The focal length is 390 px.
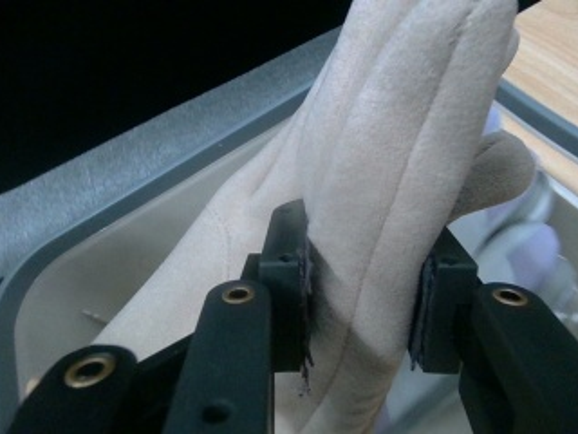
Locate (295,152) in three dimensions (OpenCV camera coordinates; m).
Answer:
(0.002, -0.020, 0.126)

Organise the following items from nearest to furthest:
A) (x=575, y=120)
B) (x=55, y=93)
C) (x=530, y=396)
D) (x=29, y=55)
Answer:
(x=530, y=396)
(x=575, y=120)
(x=29, y=55)
(x=55, y=93)

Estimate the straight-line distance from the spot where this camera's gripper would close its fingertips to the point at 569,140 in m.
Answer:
0.119

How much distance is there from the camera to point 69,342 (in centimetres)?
21.6

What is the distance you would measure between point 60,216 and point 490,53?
4.305ft

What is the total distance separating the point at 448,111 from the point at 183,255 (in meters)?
0.095

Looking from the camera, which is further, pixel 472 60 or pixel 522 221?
pixel 522 221

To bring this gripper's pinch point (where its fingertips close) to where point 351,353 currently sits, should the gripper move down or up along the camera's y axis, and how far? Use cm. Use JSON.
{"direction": "down", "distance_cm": 2.5}

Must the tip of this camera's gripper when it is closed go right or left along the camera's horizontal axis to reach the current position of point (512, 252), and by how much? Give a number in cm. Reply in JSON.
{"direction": "right", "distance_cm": 7.5}

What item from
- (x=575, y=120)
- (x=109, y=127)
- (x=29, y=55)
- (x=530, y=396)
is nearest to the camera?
(x=530, y=396)

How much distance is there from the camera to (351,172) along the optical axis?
80 mm

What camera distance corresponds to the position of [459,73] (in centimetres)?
7.0

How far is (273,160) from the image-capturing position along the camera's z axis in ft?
0.456

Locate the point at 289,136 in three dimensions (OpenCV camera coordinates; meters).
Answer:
(0.000, -0.028, 0.135)

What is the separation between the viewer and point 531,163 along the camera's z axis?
0.327 feet

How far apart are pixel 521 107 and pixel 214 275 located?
0.155 meters

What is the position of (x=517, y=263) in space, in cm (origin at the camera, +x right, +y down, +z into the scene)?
(9.2, 1.9, 15.2)

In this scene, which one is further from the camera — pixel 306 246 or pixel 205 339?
pixel 306 246

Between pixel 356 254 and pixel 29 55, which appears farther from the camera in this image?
pixel 29 55

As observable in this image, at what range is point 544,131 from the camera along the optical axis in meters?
0.167

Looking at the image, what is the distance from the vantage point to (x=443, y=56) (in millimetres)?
69

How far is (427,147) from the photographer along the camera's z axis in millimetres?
74

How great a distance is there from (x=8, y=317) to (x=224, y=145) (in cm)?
13.1

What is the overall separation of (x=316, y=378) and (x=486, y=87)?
7.2cm

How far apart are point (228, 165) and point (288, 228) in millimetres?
137

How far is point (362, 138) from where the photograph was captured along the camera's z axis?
0.078m

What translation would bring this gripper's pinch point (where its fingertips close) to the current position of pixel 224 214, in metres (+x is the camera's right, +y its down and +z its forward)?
(-0.037, -0.007, 0.023)
